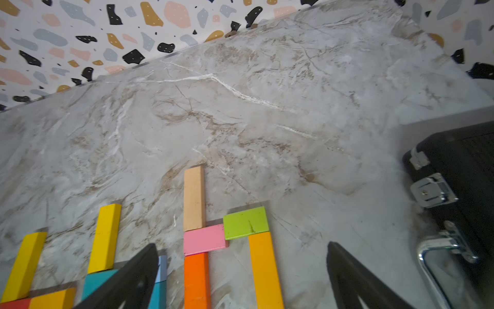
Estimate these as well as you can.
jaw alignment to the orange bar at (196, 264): Left by 62mm; down by 133mm.
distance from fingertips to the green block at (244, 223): 143mm.
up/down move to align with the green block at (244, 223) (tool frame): Down by 95mm.
